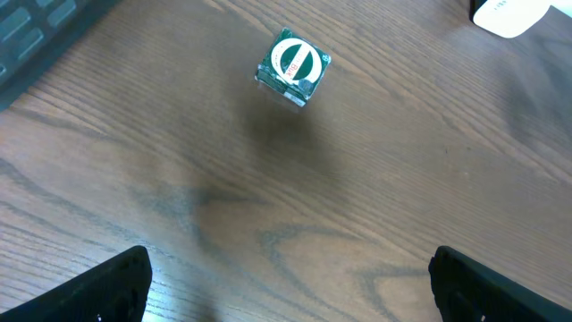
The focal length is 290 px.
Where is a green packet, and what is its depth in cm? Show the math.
Pixel: (292, 66)
Edge pixels: (278, 92), (309, 41)
Apparent size = √((309 - 278)² + (92 - 41)²) = 60 px
Real size ≈ 6.5 cm
Depth = focal length × real size / apparent size = 290 × 6.5 / 60 = 31.4 cm
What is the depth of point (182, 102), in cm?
28.6
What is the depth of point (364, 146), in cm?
33.6
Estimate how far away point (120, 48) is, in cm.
28.1
